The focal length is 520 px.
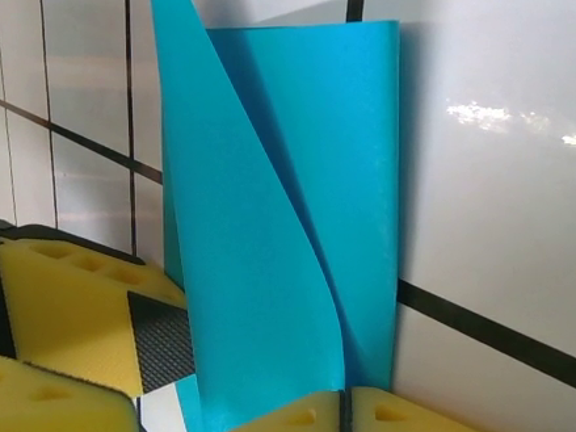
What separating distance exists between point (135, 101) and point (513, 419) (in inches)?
5.44

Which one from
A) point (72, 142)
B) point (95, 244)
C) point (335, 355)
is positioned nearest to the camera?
point (335, 355)

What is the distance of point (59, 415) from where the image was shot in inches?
3.50

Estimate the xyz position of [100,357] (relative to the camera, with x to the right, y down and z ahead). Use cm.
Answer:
(-5.0, 3.8, 14.3)

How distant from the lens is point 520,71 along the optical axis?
0.063 m

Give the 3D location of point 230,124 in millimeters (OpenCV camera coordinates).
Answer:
(-11, -18, 104)

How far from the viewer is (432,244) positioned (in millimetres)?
78

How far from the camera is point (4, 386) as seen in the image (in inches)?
3.58

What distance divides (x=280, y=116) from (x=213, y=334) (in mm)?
54

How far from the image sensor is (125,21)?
16.3 cm

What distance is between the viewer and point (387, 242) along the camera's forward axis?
8.2cm

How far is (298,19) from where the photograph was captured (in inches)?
3.83

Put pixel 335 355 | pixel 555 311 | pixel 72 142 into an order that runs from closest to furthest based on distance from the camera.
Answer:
pixel 555 311, pixel 335 355, pixel 72 142

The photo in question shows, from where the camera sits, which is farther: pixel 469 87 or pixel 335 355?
pixel 335 355

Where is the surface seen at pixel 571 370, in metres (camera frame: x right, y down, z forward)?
(0.036, 0.020, 0.062)

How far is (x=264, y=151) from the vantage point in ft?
0.325

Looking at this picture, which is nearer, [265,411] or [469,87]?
[469,87]

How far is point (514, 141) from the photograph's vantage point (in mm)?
65

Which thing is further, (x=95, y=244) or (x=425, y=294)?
(x=95, y=244)

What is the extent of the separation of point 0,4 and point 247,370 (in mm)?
281

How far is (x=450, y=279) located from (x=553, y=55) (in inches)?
1.33
